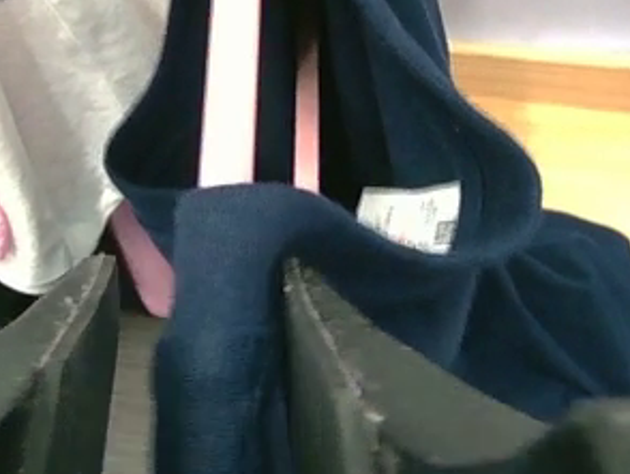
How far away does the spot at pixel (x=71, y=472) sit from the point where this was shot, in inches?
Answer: About 4.2in.
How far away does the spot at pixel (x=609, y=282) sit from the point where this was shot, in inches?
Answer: About 21.2in.
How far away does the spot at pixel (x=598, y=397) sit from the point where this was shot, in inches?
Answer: About 20.0in.
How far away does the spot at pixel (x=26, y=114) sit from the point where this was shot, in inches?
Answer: About 15.4in.
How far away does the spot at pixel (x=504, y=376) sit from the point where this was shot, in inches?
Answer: About 20.3in.
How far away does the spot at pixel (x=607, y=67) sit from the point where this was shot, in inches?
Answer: About 27.4in.
